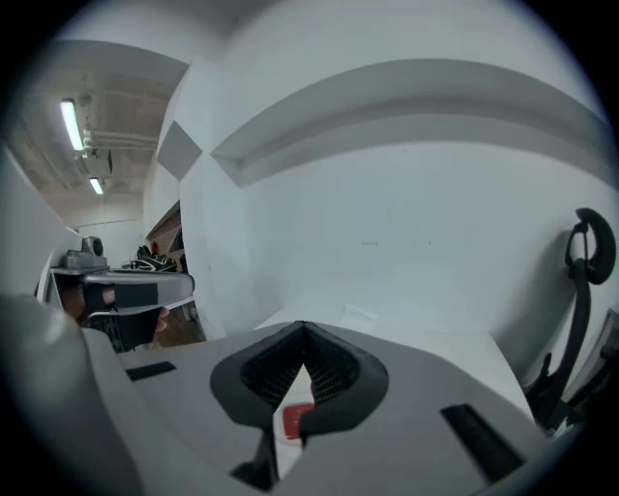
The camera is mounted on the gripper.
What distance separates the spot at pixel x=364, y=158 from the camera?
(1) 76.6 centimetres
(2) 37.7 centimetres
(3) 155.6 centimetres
2
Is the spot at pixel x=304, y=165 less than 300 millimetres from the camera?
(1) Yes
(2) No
2
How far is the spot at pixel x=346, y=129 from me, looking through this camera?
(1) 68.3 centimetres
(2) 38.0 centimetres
2
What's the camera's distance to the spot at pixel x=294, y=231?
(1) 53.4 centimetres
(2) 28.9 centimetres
1
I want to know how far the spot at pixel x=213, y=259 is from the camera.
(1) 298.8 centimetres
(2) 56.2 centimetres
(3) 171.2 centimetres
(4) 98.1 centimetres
2
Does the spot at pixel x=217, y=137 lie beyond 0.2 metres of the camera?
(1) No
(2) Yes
2
